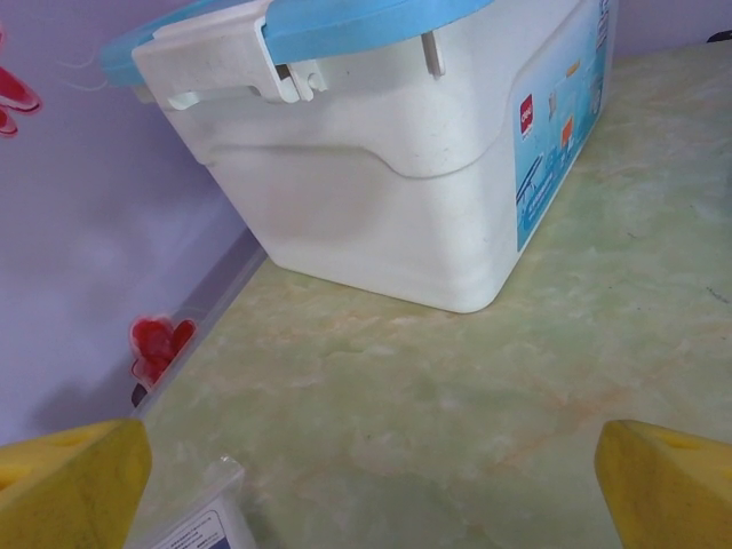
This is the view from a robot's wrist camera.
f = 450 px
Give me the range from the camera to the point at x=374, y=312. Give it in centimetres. 29.3 centimetres.
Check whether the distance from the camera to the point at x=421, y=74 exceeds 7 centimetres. Yes.
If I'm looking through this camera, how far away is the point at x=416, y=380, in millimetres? 244 millimetres.
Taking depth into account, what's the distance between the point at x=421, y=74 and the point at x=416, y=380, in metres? 0.154 metres.
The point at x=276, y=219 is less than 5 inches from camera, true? No.
